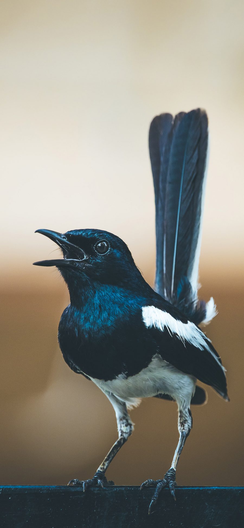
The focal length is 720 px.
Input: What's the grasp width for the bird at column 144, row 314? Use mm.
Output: 77 mm
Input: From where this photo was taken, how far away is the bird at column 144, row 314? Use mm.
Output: 290 mm
